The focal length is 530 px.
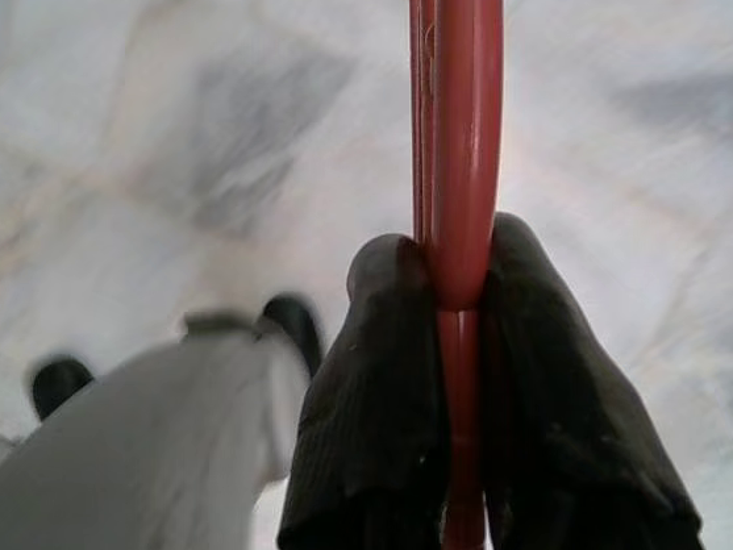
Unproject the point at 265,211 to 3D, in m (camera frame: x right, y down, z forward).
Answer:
(-0.120, -0.076, 0.630)

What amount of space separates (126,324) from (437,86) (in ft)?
2.134

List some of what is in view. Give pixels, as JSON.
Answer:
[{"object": "red hanger", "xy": [457, 112]}]

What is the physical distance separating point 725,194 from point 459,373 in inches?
27.12

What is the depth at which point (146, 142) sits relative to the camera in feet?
2.035

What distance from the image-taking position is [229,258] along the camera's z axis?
63.6 centimetres

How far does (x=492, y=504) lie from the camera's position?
0.227 ft

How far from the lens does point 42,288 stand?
2.097ft

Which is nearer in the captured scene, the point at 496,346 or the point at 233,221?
the point at 496,346

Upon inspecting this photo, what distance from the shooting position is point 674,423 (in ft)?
2.092

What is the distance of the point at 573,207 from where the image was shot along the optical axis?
2.044 ft

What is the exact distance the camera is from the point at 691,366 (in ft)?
2.070

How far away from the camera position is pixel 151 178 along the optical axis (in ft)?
2.044

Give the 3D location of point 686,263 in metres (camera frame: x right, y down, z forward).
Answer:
(0.381, -0.013, 0.622)

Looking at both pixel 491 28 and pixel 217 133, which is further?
pixel 217 133

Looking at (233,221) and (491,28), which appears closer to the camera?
(491,28)

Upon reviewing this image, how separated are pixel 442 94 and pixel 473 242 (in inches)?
0.78

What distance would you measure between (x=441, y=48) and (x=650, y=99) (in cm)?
65.3
